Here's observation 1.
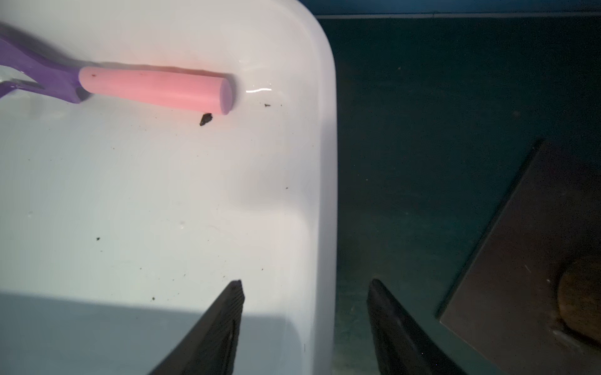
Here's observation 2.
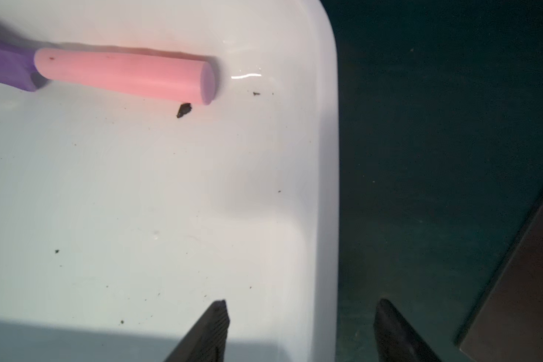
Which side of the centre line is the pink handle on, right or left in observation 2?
Left.
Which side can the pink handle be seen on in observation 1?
Left.
